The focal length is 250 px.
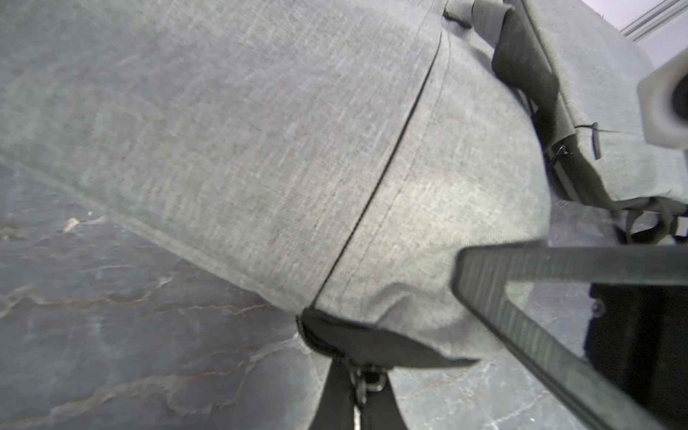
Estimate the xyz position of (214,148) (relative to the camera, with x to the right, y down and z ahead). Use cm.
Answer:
(-3.8, -1.8, 7.2)

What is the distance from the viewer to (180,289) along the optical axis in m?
0.12

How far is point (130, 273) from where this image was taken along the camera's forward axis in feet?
0.37

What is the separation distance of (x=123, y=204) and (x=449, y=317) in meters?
0.10

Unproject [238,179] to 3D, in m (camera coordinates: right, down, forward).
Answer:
(-0.031, -0.010, 0.072)

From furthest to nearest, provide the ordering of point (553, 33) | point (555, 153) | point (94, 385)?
point (553, 33) > point (555, 153) > point (94, 385)

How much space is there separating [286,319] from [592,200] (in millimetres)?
277

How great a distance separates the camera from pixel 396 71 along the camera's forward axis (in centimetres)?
8.1

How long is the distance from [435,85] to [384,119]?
23 mm

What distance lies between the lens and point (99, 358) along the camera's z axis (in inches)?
4.05

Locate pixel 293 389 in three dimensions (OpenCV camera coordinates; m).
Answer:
(-0.025, 0.083, 0.126)

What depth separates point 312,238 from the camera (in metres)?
0.07

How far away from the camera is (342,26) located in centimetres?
8.5

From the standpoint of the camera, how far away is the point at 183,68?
0.07 m

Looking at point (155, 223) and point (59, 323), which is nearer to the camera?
point (155, 223)

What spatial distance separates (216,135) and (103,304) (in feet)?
0.31

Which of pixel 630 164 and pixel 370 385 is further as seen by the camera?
pixel 630 164

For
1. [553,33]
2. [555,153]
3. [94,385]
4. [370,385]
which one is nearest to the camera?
[370,385]

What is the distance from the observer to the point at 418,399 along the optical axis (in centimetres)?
15.0

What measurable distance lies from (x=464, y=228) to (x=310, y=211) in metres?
0.05

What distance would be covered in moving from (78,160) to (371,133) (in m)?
0.09

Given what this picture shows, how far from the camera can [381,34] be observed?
0.09 metres
